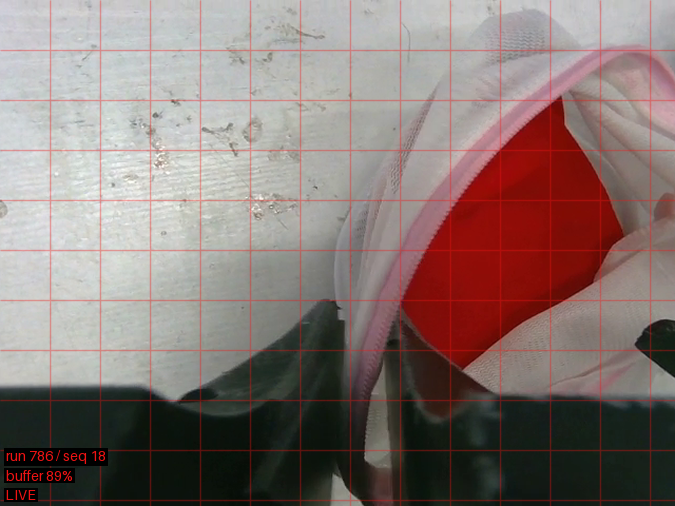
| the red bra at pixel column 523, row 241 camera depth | 19.2 centimeters |
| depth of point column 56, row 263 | 18.7 centimeters |
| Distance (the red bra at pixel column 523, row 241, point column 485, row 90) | 9.6 centimeters |
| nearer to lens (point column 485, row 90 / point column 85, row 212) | Point column 485, row 90 |
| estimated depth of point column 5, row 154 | 18.2 centimeters |
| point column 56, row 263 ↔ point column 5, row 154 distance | 4.4 centimeters |
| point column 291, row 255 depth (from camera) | 20.5 centimeters |
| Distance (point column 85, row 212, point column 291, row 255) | 8.3 centimeters |
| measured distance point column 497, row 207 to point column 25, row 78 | 19.1 centimeters |
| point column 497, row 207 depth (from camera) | 18.9 centimeters |
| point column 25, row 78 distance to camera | 18.2 centimeters |
